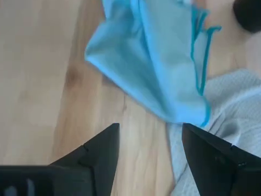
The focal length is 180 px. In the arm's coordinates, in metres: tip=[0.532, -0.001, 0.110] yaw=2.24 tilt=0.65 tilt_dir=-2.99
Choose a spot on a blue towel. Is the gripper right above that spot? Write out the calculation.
Blue towel: at (150, 65)
Where the gripper would land: (109, 131)
Gap right in the image ≈ 0.052 m
Gap up in the image ≈ 0.088 m
Image right, in the arm's axes = (cos(yaw), sin(yaw)) = (cos(2.24), sin(2.24)) = (-0.620, 0.784)
Image up, in the arm's axes = (-sin(yaw), cos(yaw)) = (-0.784, -0.620)
Move = gap right × image right + gap up × image up = 0.052 × (-0.620, 0.784) + 0.088 × (-0.784, -0.620) = (-0.101, -0.014) m
Target = tip + move = (0.532, -0.001) + (-0.101, -0.014) = (0.431, -0.015) m
Length of the move = √((-0.101)² + (-0.014)²) = 0.102 m
Lined up (within 0.02 m)? 0.102 ≥ 0.02, so no
